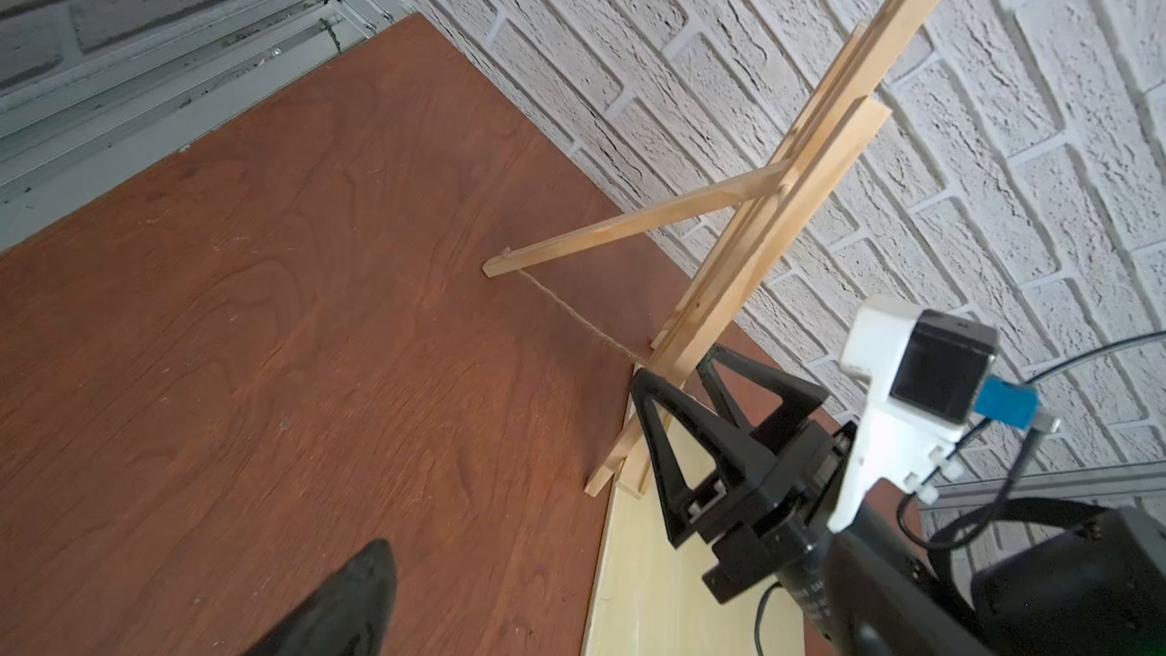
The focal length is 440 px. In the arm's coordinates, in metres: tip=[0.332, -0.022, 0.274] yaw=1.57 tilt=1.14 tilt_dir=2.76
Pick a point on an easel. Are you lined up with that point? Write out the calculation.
Easel: pixel (782, 192)
Where the gripper would land if lowered vertically: (350, 568)
Error right in the picture ≈ 0.123 m
Error up in the picture ≈ 0.172 m
Picture right, in the arm's axes = (cos(yaw), sin(yaw)) = (cos(1.57), sin(1.57)) = (0.001, 1.000)
Picture up, in the arm's axes = (-sin(yaw), cos(yaw)) = (-1.000, 0.001)
Move = error right * picture right + error up * picture up = 0.123 * (0.001, 1.000) + 0.172 * (-1.000, 0.001) = (-0.172, 0.123) m
New position = tip + move = (0.332, -0.022) + (-0.172, 0.123) = (0.160, 0.101) m
Length of the move = sqrt((-0.172)^2 + 0.123^2) = 0.211 m
Lined up (within 0.02 m)? 0.211 >= 0.02, so no
